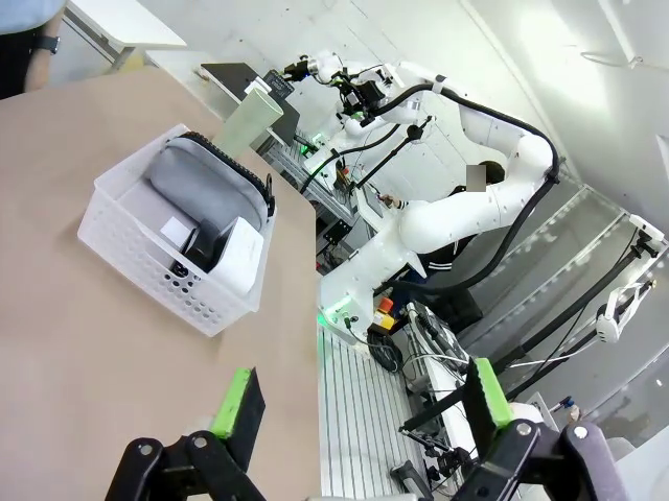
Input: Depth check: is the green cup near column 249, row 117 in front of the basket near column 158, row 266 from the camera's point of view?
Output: No
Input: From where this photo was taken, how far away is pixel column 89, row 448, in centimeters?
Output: 25.1 cm
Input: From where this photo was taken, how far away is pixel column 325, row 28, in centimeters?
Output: 263.8 cm
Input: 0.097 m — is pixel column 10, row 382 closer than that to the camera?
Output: No
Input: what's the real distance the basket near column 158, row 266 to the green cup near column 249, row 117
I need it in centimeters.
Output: 51.5 cm
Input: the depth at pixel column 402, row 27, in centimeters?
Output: 268.8 cm
